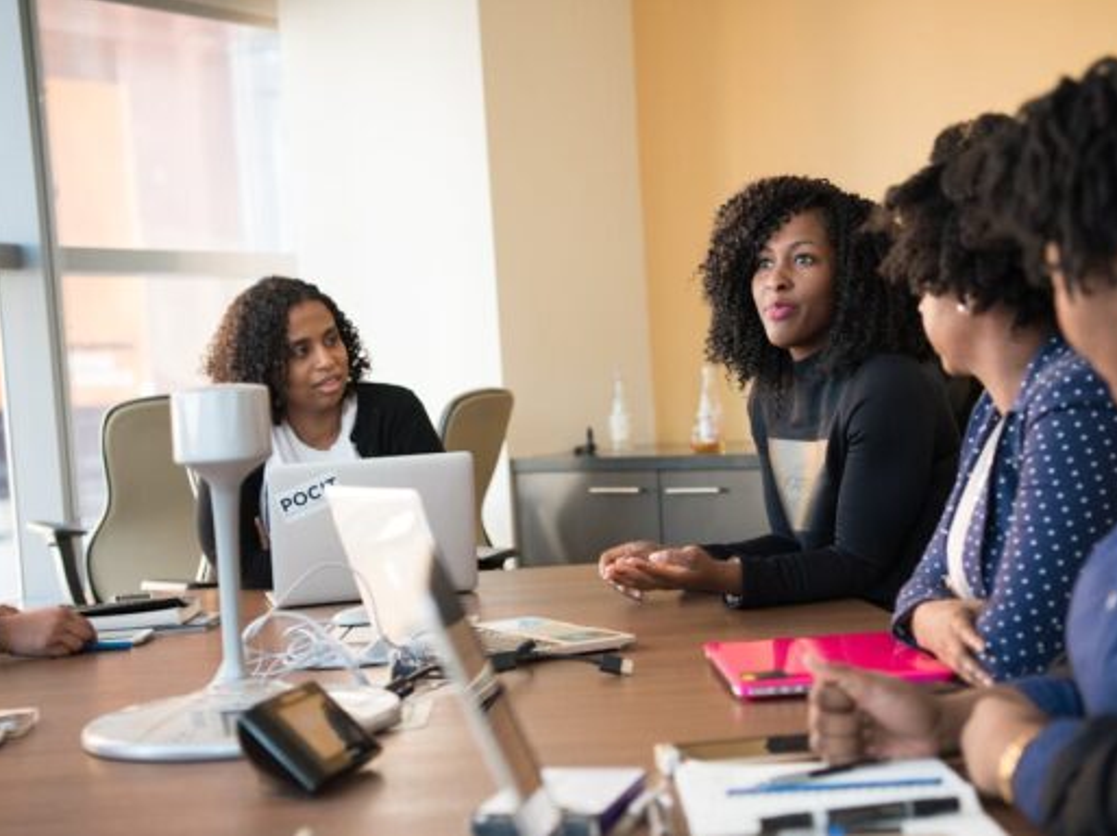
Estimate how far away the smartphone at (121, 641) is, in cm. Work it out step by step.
Opposite edges: (92, 643), (154, 638)
True size across the view ≈ 10.0 cm
Size in pixels = sqrt((154 - 92)^2 + (643 - 638)^2) = 62 px
Focal length ≈ 1360 px
Distance = focal length * true size / size in pixels = 1360 * 10.0 / 62 = 219.4 cm
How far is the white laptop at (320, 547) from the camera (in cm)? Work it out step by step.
Opposite edges: (268, 537), (476, 521)
True size across the view ≈ 35.2 cm
Size in pixels = sqrt((476 - 268)^2 + (537 - 521)^2) = 209 px
Distance = focal length * true size / size in pixels = 1360 * 35.2 / 209 = 229.1 cm
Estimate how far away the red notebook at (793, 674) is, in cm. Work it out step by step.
Opposite edges: (715, 672), (931, 657)
True size across the view ≈ 26.7 cm
Size in pixels = sqrt((931 - 715)^2 + (672 - 657)^2) = 217 px
Distance = focal length * true size / size in pixels = 1360 * 26.7 / 217 = 167.3 cm
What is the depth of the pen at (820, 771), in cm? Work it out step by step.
Opposite edges: (762, 785), (875, 761)
True size across the view ≈ 10.4 cm
Size in pixels = sqrt((875 - 762)^2 + (785 - 761)^2) = 116 px
Distance = focal length * true size / size in pixels = 1360 * 10.4 / 116 = 121.9 cm
